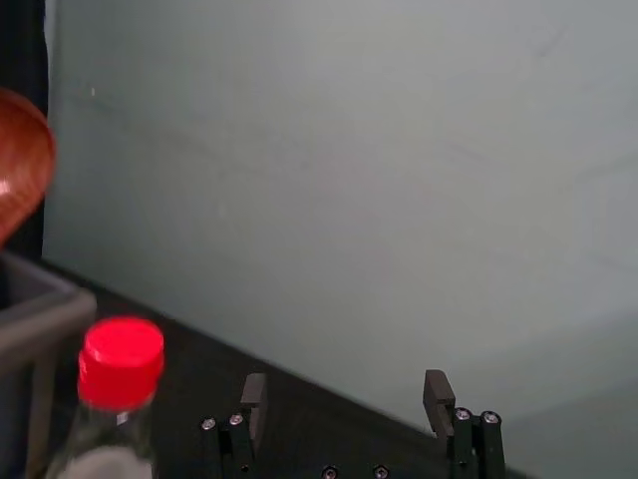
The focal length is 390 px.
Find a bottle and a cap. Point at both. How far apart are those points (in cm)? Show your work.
Bottle: pixel (107, 446), depth ≈ 16.1 cm
Cap: pixel (123, 351), depth ≈ 15.0 cm
Offset across the image ≈ 4.4 cm
Depth offset = 16.1 − 15.0 = 1.1 cm
Straight-line distance = √(offset across the image² + depth offset²) = √(4.4² + 1.1²) = 4.5 cm
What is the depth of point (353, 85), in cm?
63.9
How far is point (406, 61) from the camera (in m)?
0.61
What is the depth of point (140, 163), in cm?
77.4
